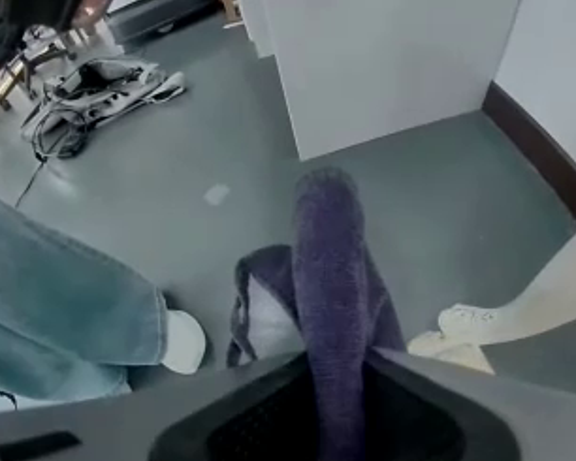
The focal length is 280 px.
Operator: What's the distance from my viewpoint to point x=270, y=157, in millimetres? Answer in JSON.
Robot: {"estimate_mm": 765}
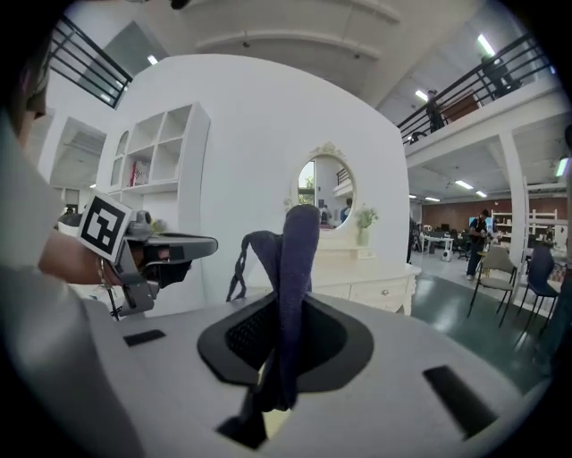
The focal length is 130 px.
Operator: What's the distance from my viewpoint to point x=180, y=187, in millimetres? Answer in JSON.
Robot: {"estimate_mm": 700}
